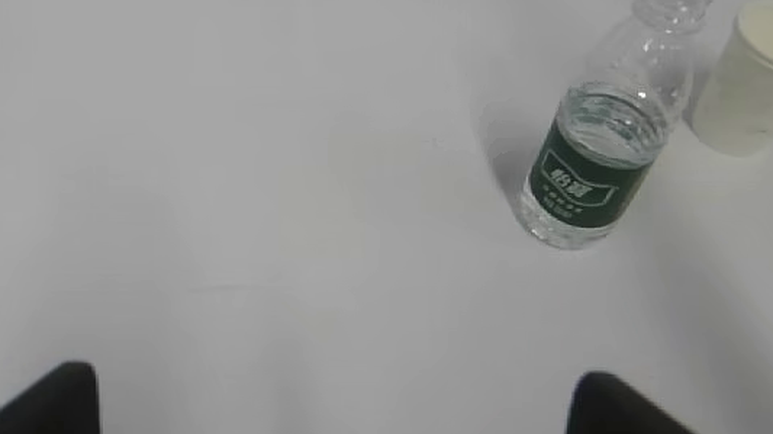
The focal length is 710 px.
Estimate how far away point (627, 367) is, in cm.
38.2
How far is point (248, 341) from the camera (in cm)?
37.6
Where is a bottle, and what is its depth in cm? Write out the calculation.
Position in the image: (596, 134)
Opposite edges: (576, 80), (669, 136)
Size in the image = √((669 − 576)² + (136 − 80)²) = 109 px
Real size ≈ 5.5 cm
Depth = focal length × real size ÷ size in the image = 710 × 5.5 ÷ 109 = 35.8 cm
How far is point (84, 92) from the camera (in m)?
0.49
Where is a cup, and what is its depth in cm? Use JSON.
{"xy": [751, 77], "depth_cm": 45.5}
